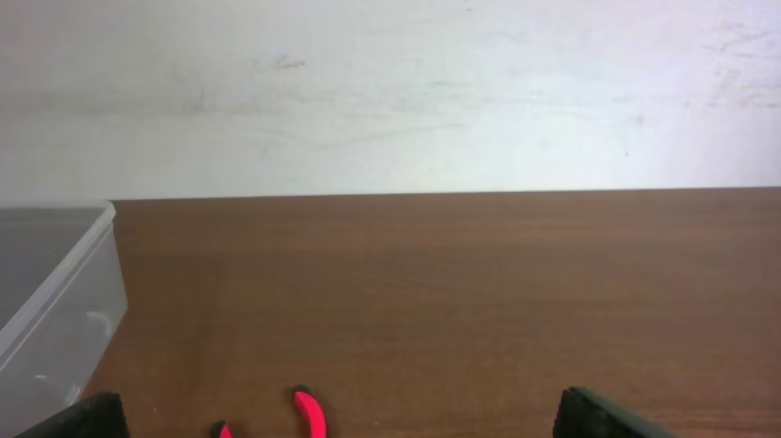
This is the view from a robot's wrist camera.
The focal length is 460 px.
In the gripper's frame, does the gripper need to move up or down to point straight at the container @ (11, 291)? In the tool frame, pointing straight at the container @ (11, 291) requires the gripper to move down.
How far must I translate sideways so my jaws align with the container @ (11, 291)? 29.6 centimeters left to line up with the container @ (11, 291).
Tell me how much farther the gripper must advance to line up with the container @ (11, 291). Roughly 27.3 centimeters.
